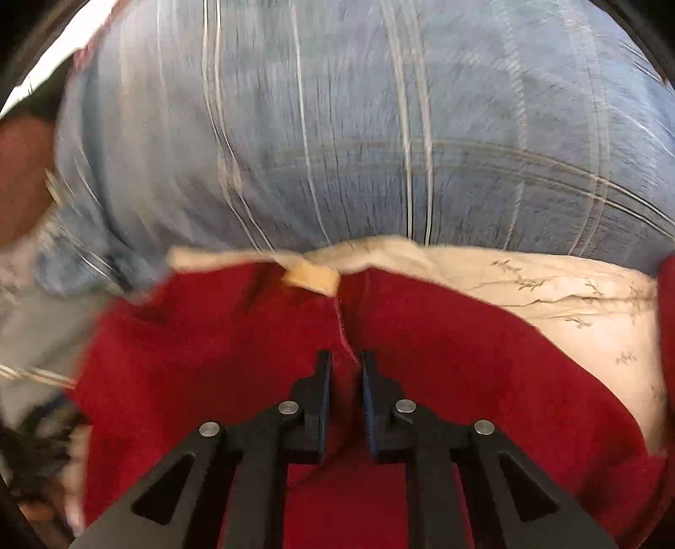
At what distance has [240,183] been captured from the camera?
0.601ft

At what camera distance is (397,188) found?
16.6 cm

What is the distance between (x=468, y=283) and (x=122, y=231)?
393 millimetres

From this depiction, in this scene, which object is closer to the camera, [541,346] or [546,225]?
[541,346]

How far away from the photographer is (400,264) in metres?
0.172

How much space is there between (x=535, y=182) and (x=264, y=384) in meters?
0.211

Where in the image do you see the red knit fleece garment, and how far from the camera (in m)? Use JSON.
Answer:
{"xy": [443, 338], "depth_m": 0.124}

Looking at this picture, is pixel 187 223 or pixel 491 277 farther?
pixel 187 223

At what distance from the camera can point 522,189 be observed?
14.1 centimetres

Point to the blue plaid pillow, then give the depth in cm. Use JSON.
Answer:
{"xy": [338, 127], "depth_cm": 14.9}

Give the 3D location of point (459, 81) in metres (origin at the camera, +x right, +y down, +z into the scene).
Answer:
(0.076, -0.133, 0.114)

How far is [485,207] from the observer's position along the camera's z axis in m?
0.159

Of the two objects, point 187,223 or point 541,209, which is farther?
point 187,223

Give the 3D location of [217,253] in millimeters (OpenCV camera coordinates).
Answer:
(-121, -35, 231)

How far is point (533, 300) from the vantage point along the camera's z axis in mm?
148

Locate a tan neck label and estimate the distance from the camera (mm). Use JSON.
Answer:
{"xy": [314, 277], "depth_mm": 170}

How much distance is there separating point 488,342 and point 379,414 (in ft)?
0.254

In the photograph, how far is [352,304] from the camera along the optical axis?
0.150 meters

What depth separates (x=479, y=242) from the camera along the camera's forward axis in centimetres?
17.8

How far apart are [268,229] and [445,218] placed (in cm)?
14.1
